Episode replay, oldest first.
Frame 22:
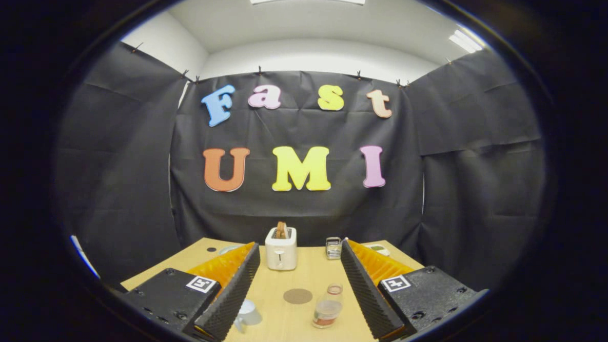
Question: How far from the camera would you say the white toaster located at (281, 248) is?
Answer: 57.0cm

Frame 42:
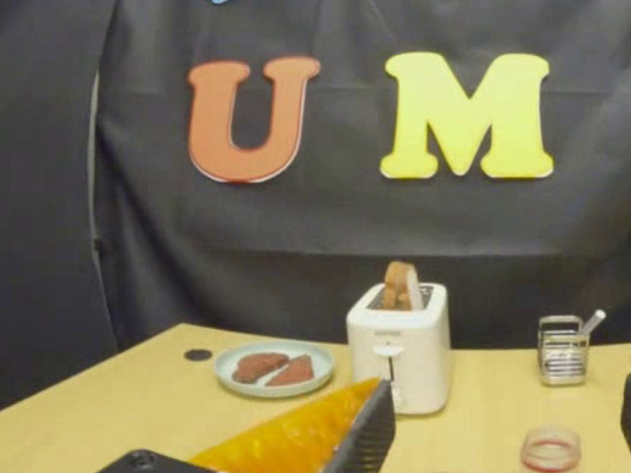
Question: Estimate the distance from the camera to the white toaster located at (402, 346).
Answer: 56.6cm

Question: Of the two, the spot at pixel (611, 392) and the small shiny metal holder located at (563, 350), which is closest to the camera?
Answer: the spot at pixel (611, 392)

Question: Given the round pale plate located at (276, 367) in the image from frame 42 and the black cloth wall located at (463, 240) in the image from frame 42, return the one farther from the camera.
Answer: the black cloth wall

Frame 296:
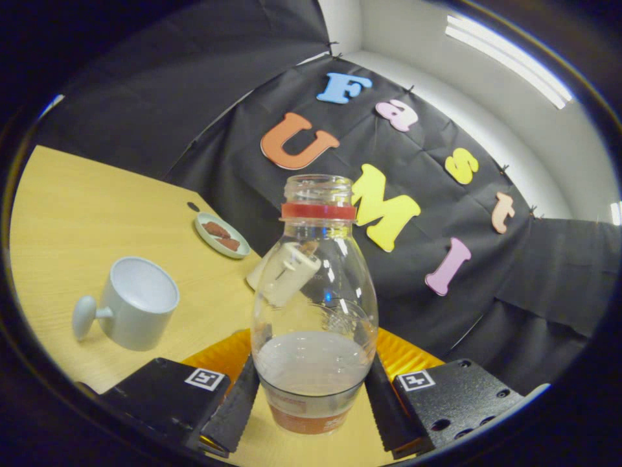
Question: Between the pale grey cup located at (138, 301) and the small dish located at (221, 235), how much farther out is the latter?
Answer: 48.5cm

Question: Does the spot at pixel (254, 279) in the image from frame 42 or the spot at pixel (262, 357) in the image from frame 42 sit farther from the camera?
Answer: the spot at pixel (254, 279) in the image from frame 42

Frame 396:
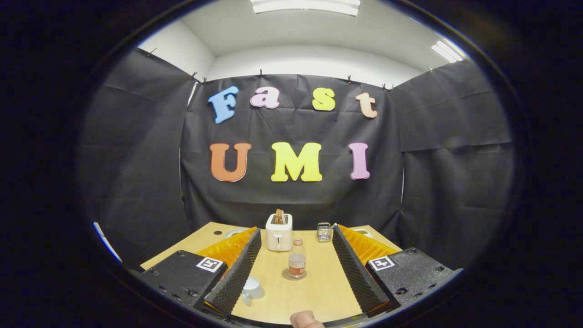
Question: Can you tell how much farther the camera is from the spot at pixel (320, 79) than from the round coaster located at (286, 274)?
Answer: 65.1cm

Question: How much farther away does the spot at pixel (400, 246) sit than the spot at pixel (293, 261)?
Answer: 50.1cm

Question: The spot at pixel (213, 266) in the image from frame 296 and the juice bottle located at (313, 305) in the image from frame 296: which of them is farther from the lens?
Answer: the spot at pixel (213, 266) in the image from frame 296

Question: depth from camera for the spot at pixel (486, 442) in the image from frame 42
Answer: 47.0cm

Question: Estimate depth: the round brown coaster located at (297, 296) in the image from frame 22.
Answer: 38.6cm

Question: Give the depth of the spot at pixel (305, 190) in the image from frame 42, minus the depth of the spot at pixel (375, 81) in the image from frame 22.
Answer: -17.8cm

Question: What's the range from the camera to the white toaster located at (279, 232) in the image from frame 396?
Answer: 60.6cm

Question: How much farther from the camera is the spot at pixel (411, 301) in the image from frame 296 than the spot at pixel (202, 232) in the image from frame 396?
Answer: 13.1cm

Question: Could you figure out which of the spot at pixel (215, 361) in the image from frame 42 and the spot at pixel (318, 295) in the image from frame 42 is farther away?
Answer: the spot at pixel (318, 295) in the image from frame 42

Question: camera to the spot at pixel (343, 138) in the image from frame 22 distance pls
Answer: 103.6cm

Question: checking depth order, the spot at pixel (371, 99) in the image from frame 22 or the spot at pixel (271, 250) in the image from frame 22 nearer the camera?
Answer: the spot at pixel (271, 250) in the image from frame 22

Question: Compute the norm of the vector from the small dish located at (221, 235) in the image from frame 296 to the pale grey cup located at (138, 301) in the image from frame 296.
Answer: 50.3cm

